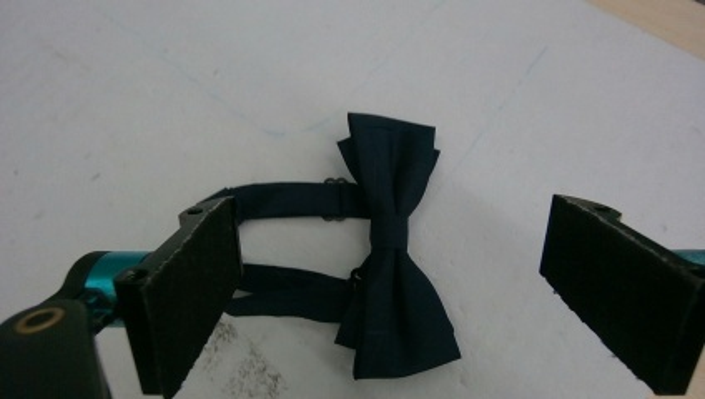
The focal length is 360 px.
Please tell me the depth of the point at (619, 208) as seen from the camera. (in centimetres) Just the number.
18.2
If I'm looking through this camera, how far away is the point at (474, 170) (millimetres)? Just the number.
191
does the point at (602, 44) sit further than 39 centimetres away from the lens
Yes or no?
No
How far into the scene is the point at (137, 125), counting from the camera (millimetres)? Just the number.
203
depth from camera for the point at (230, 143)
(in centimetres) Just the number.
19.8
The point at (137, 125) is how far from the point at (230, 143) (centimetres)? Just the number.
5.6
